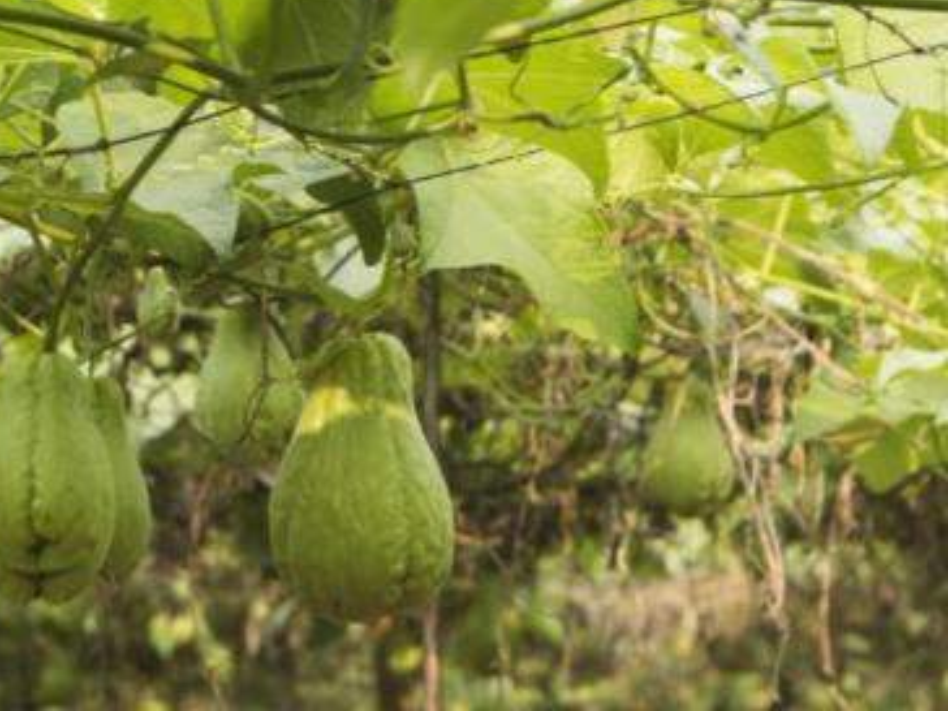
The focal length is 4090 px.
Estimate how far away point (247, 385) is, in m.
2.27
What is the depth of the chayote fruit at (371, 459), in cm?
199.6
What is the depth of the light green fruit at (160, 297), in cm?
239.5
